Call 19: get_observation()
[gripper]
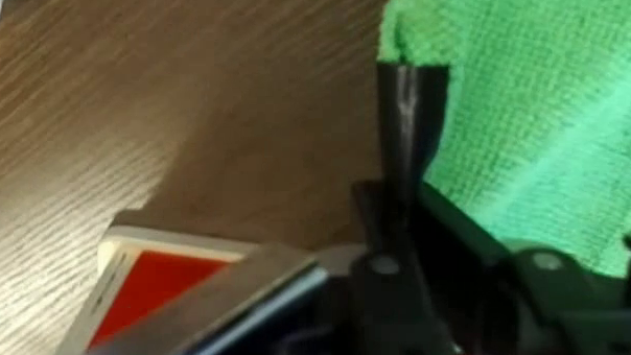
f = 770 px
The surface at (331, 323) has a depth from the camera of 12.3 centimeters.
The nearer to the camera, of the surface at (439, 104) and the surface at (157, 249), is the surface at (439, 104).
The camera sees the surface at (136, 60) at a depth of 25.5 centimeters.
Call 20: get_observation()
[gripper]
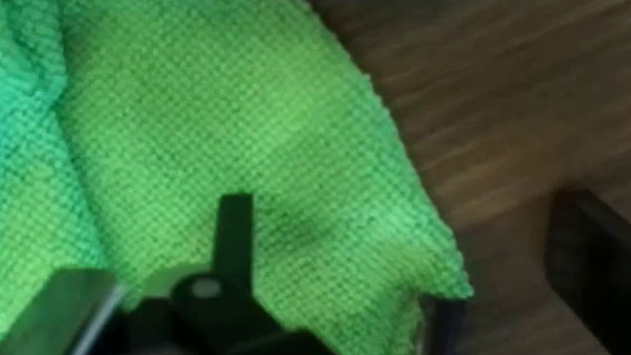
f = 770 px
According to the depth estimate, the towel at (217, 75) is 15.5 centimeters from the camera.
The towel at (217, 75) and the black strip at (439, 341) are 7.8 centimeters apart.
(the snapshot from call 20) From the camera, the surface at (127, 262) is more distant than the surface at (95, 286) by 5.2 centimeters.
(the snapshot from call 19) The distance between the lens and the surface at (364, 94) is 25.1 centimeters.
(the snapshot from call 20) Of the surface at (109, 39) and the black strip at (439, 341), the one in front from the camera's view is the surface at (109, 39).
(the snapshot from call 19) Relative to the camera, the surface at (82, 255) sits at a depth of 29.7 centimeters.
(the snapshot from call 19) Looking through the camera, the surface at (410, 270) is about 12.7 centimeters away.
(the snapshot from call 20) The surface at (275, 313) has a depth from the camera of 17.5 centimeters.
